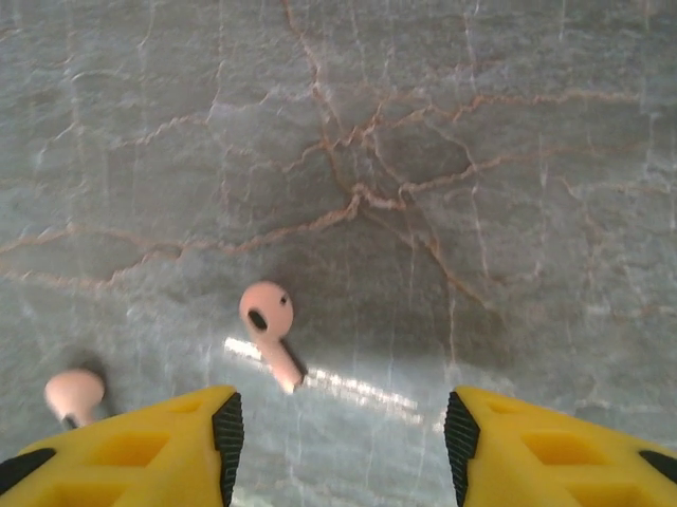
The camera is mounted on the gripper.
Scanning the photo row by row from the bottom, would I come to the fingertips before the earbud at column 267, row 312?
Yes.
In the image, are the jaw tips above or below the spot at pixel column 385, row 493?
The jaw tips appear above the spot at pixel column 385, row 493 in the image.
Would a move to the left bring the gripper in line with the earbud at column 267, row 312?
Yes
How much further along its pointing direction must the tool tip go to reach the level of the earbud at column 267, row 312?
Around 1.8 cm forward.
